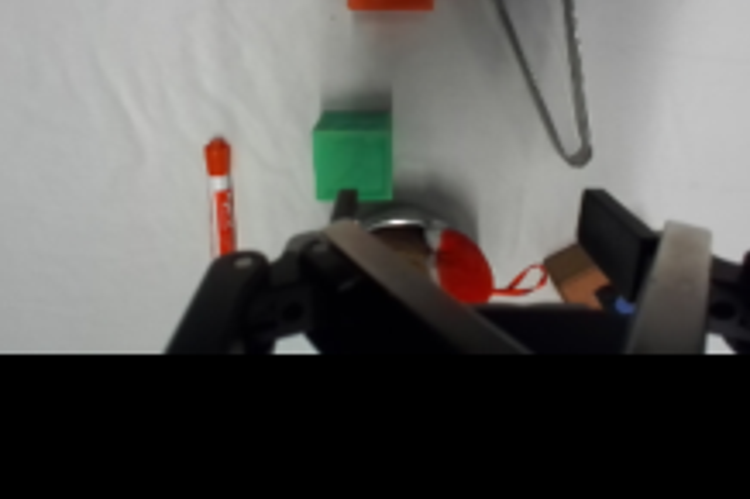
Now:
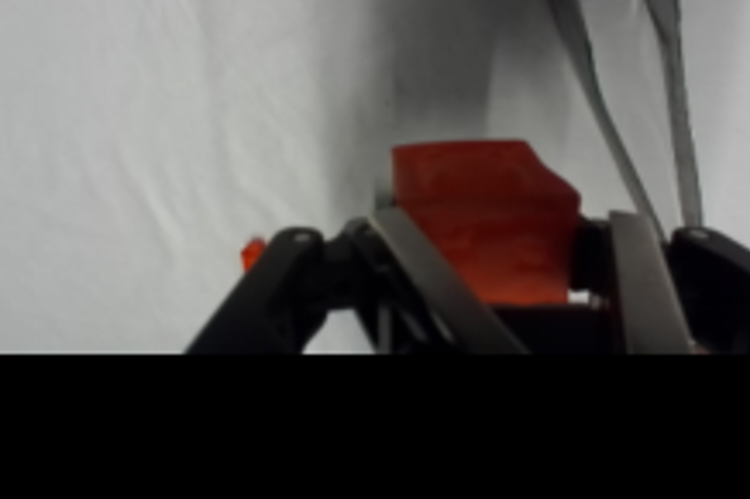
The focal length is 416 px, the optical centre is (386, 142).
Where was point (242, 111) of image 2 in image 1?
[206, 20]
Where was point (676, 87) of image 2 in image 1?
[571, 11]
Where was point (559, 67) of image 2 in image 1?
out of view
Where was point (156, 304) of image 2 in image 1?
[128, 196]
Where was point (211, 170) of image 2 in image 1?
[178, 73]
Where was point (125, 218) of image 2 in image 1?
[100, 116]
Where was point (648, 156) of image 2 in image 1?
[549, 70]
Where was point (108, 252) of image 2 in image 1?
[85, 148]
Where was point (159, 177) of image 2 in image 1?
[132, 78]
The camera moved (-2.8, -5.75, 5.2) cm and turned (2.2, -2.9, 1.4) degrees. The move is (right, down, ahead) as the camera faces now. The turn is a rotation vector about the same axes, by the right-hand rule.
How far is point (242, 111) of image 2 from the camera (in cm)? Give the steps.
Match in image 1: (206, 20)
Lens distortion: small
Without the rotation = (206, 20) rotated by (-2.2, 2.9, -1.4) degrees = (230, 43)
Parallax in y = 43 - 111 = -68 px
Pixels from centre = 43 - 142 = -99 px
Depth = (focal length * move down - pixels from centre * move ahead) / parallax = (416 * (-5.75) - (-99) * 5.2) / (-68) = (-2392 - (-514.8)) / (-68) = -1877.2 / (-68) = 27.6 cm
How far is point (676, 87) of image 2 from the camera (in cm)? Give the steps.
Match in image 1: (571, 11)
Lens distortion: small
Without the rotation = (571, 11) rotated by (-2.2, 2.9, -1.4) degrees = (591, 21)
Parallax in x = 591 - 676 = -85 px
Pixels from centre = 591 - 386 = 205 px
Depth = (focal length * move right - pixels from centre * move ahead) / parallax = (416 * (-2.8) - 205 * 5.2) / (-85) = (-1164.8 - 1066) / (-85) = -2230.8 / (-85) = 26.2 cm
